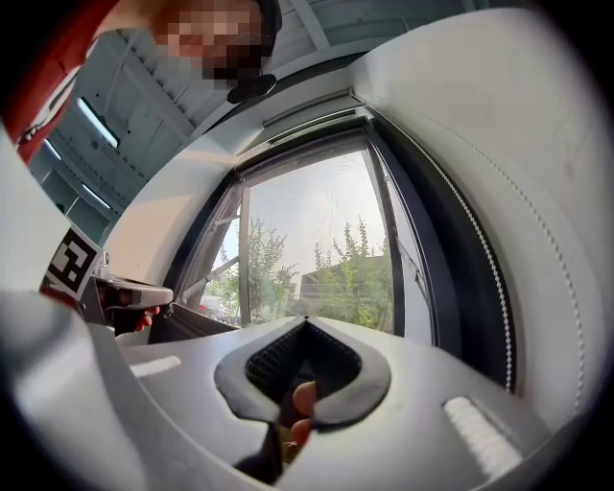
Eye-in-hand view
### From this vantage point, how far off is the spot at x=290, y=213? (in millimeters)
~645 mm

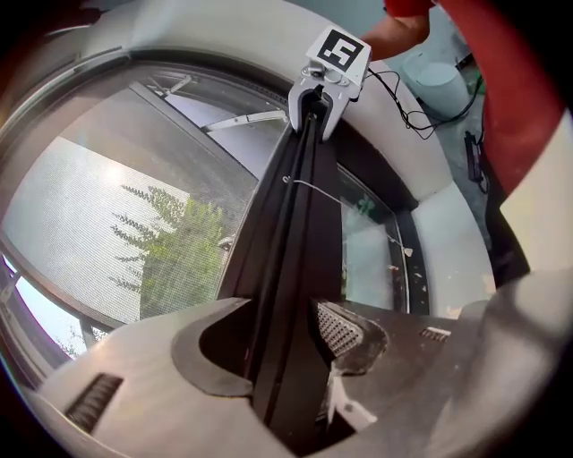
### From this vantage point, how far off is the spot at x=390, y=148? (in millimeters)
~383 mm

